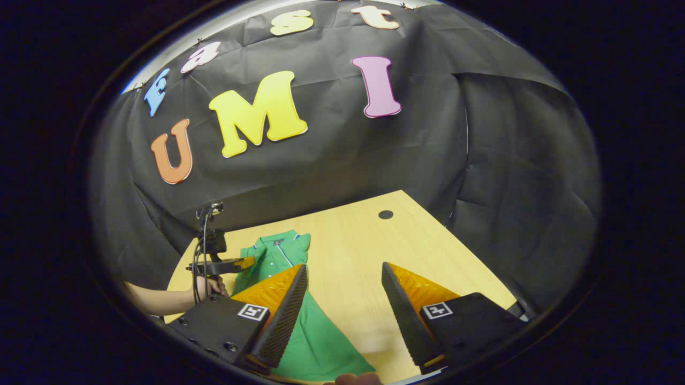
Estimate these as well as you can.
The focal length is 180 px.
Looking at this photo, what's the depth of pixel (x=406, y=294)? The camera is 89 millimeters from pixel (x=406, y=294).
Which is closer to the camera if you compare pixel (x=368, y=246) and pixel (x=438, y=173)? Pixel (x=368, y=246) is closer to the camera.
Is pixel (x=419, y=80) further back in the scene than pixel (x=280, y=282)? Yep.
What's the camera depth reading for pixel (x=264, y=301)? Depth: 80 millimeters.
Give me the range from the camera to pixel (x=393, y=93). Roughly 539 millimeters.
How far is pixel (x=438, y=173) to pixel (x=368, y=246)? Roughly 540 millimeters.
